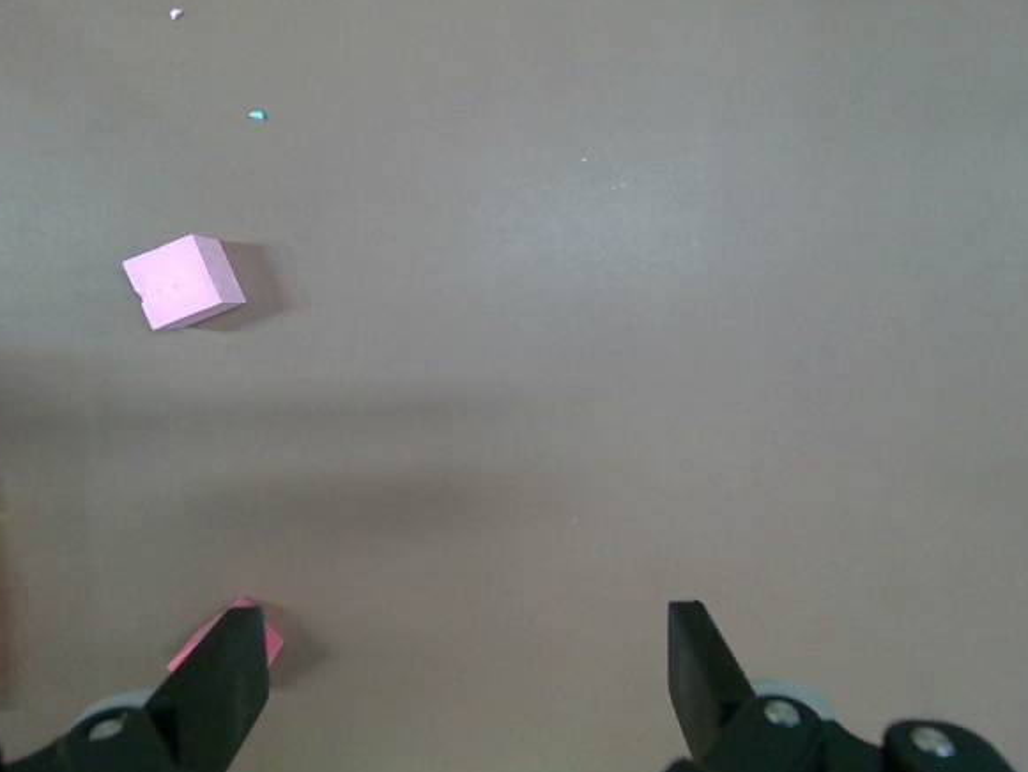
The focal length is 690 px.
Please work out how wide the pink block at pixel <184, 284> is. [mm]

74

Guess how far the pink block at pixel <184, 284> is from the lens. [mm]

549

